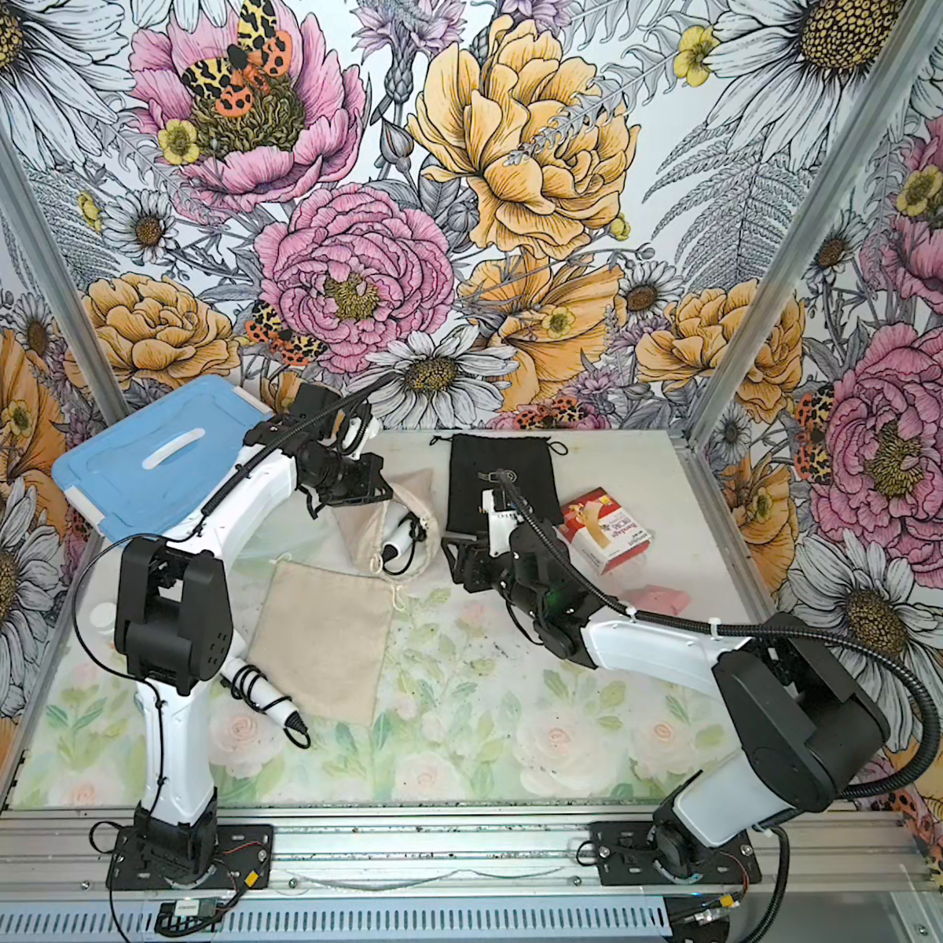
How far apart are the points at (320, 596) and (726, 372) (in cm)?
86.8
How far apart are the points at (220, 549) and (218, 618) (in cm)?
6.4
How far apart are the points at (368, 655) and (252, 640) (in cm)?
18.6
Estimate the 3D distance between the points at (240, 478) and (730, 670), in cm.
48.5
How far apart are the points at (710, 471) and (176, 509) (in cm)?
105.1
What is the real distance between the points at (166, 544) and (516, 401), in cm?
85.5
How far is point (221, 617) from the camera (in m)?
0.558
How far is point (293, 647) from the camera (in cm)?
93.7
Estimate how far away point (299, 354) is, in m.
1.144
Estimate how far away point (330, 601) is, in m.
0.993
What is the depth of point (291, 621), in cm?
95.8
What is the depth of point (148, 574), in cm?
53.4
